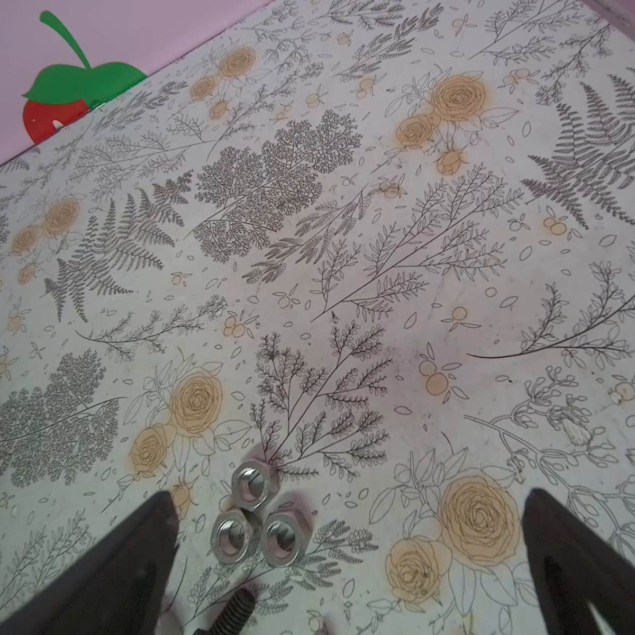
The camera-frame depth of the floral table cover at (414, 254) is 0.24 m.
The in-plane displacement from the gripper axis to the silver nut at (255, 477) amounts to 0.06 m left and 0.09 m down.
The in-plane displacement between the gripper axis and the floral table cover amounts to 0.04 m right and 0.01 m up.
